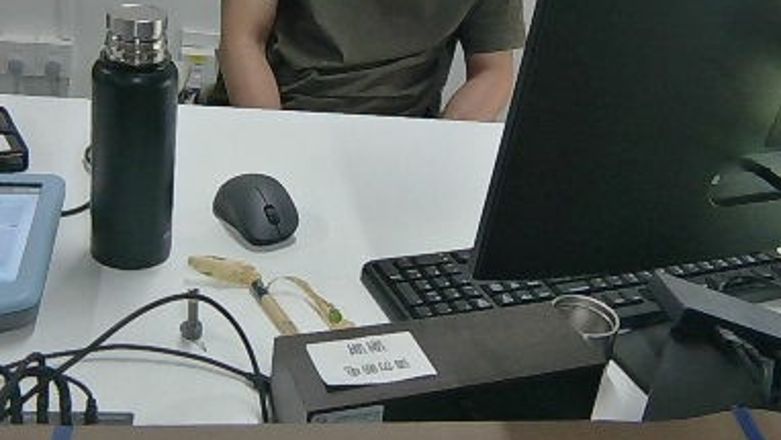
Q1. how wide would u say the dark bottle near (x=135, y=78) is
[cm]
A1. 6.6cm.

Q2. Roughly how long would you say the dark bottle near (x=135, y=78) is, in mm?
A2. 232mm.

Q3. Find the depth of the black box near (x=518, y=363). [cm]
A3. 67.2cm.

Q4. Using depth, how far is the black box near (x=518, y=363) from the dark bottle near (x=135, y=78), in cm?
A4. 37.5cm.

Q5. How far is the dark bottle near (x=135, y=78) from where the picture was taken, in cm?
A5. 76.6cm.

